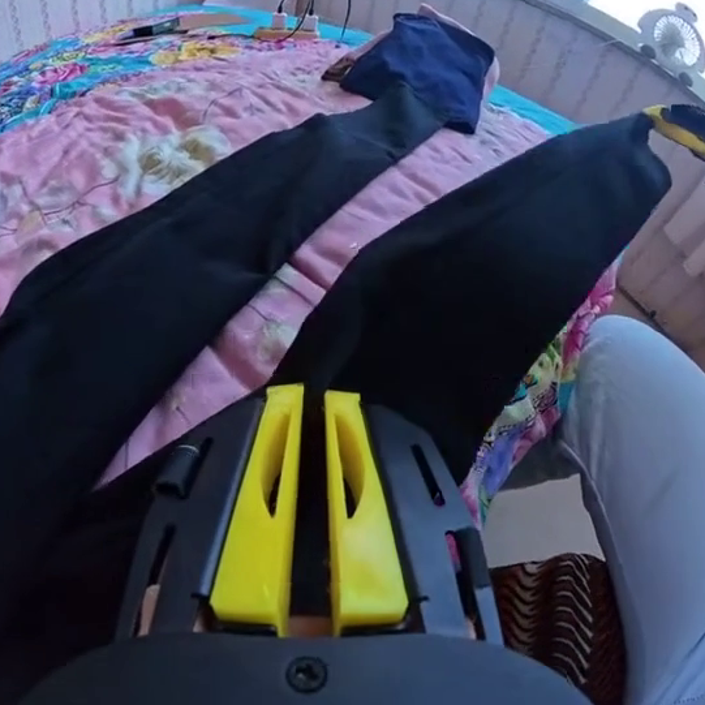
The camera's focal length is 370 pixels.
| black long pants position in the image | (123,334) |
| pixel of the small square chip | Can't see any small square chip |
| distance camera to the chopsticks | No chopsticks in view |
| pink floral quilt position in the image | (123,127) |
| navy garment pixel | (424,65) |
